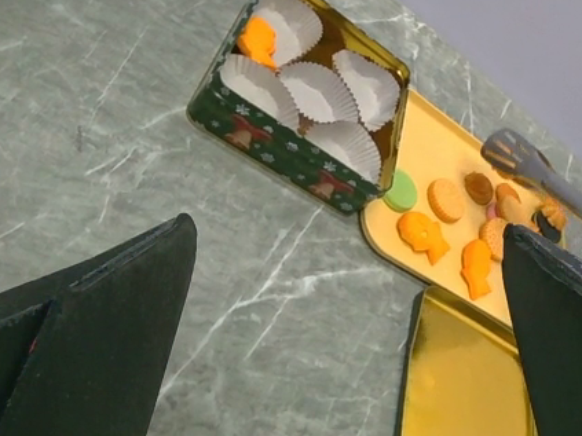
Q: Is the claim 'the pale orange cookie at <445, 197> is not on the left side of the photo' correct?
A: yes
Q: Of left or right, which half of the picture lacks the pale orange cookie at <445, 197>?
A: left
